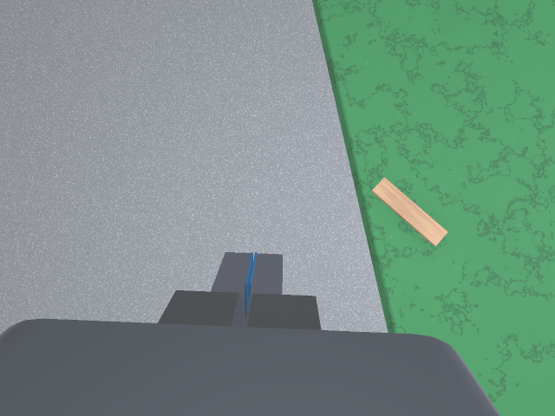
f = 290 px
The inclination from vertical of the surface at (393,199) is 90 degrees.
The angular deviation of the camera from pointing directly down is 10 degrees.
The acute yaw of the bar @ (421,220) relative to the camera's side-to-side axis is 44 degrees.
